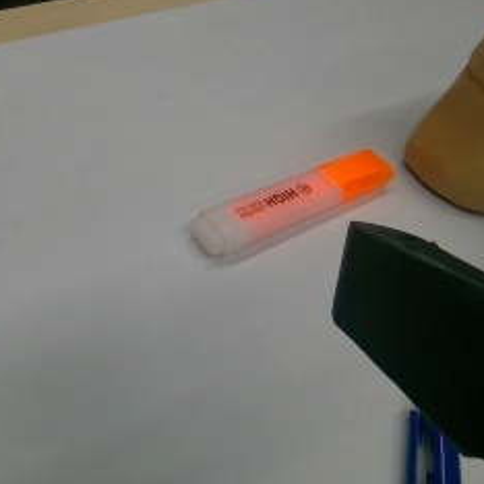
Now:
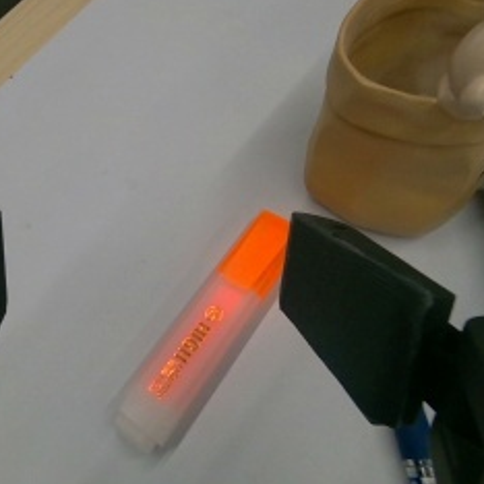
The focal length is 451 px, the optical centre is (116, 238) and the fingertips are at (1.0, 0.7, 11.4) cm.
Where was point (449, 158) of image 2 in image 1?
out of view
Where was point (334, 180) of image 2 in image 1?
[437, 139]
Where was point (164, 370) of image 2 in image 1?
[252, 203]
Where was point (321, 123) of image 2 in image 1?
[450, 87]
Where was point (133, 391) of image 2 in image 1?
[221, 207]
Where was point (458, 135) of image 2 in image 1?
out of view
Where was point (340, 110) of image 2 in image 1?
[476, 70]
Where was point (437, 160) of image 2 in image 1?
out of view
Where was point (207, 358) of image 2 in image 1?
[292, 211]
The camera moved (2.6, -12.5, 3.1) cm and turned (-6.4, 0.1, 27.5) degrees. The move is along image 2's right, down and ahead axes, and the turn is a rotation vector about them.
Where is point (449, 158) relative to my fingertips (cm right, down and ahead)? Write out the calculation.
In image 1: out of view, so can't triangulate
Depth by eye ≈ 15.8 cm
Right of the camera ≈ 11.9 cm
Down from the camera ≈ -2.8 cm
Offset = (right, down, depth) − fingertips = (11.9, -2.8, 15.8) − (1.0, 0.7, 11.4) = (10.9, -3.5, 4.4) cm
Is that point where the fingertips would close? no
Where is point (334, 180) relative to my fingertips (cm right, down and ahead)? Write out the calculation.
In image 1: (437, 139)
Lens distortion: small
Corrected for the turn = (437, 139) rotated by (6.4, -0.1, -27.5) degrees = (354, -59)
Parallax in y = -59 − 180 = -239 px
Pixels from centre = -59 − 238 = -297 px
Depth = (focal length × move down − pixels from centre × move ahead) / parallax = (451 × (-12.5) − (-297) × 3.1) / (-239) = (-5637.5 − (-920.7)) / (-239) = -4716.8 / (-239) = 19.7 cm
Right of the camera = (x − centre x) × depth / focal length = (334 − 116) × 19.7 / 451 = 9.5 cm
Down from the camera = (y − centre y) × depth / focal length = (180 − 238) × 19.7 / 451 = -2.5 cm
Offset = (right, down, depth) − fingertips = (9.5, -2.5, 19.7) − (1.0, 0.7, 11.4) = (8.5, -3.2, 8.3) cm
Is that point where the fingertips would close? no
